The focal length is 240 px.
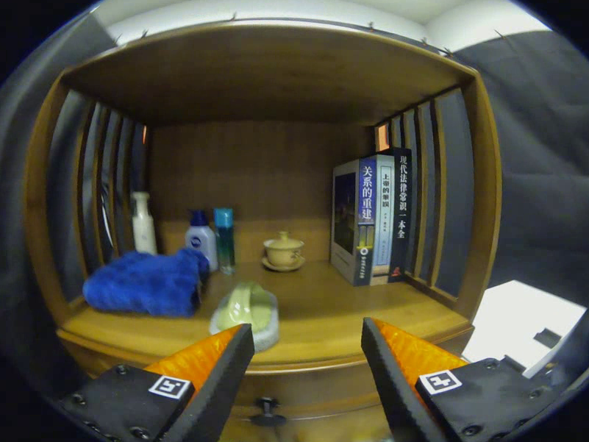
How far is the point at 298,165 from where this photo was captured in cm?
53.5

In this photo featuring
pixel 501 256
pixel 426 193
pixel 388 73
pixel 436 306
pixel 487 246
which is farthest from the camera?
pixel 501 256

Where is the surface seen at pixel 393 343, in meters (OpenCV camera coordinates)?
(0.052, 0.074, 0.104)

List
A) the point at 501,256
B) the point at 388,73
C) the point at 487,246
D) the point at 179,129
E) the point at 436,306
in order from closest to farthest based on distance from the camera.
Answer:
the point at 487,246
the point at 388,73
the point at 436,306
the point at 179,129
the point at 501,256

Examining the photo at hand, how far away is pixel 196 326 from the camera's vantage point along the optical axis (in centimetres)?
25.6

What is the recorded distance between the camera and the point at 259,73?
27.9cm

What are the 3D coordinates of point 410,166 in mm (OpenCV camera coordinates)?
(201, -111, 376)

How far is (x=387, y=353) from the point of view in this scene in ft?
0.31

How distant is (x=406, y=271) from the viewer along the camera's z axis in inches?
15.80

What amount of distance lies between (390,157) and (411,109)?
135 millimetres

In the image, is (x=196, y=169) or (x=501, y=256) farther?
(x=501, y=256)

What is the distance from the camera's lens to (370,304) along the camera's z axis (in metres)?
0.32

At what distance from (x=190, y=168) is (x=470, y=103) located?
0.55 m

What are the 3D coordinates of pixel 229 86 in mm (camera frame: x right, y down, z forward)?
(-106, -246, 316)

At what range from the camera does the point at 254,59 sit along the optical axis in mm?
240

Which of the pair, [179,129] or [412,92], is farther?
[179,129]

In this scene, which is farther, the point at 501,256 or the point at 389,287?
the point at 501,256

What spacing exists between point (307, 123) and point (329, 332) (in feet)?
1.62

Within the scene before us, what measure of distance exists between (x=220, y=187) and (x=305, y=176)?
7.61 inches

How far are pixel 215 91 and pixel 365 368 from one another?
489 mm

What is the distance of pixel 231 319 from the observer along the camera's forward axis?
22.4cm

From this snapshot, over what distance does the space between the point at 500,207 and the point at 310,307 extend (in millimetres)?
294

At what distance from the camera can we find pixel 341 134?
535 mm
